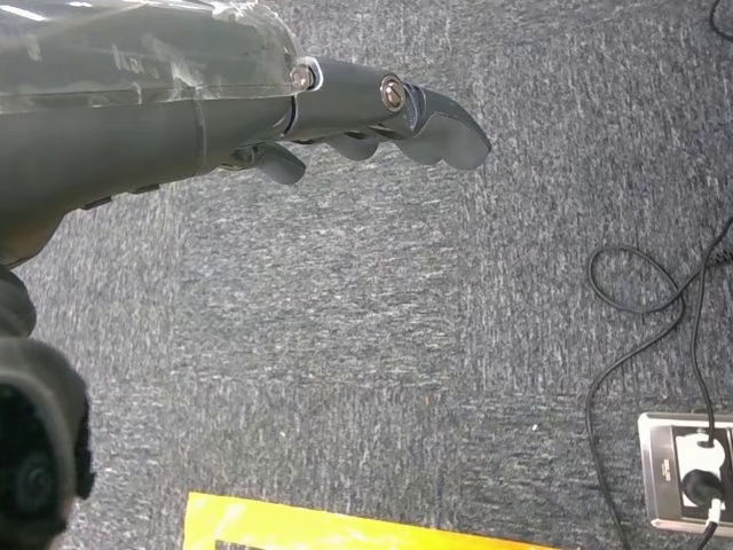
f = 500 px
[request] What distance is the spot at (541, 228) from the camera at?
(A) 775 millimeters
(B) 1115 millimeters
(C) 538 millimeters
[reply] (C) 538 millimeters
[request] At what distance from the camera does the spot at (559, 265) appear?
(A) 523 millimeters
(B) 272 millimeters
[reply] (A) 523 millimeters
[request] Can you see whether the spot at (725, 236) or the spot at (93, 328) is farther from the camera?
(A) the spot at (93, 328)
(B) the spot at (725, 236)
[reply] (A) the spot at (93, 328)
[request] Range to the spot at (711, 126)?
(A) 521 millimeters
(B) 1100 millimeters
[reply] (A) 521 millimeters
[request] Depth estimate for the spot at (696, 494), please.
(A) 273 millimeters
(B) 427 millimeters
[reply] (B) 427 millimeters
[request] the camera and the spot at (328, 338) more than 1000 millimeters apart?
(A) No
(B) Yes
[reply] (A) No
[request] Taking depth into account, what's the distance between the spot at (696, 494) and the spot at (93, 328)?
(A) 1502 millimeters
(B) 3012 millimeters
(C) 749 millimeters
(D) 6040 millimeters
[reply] (C) 749 millimeters
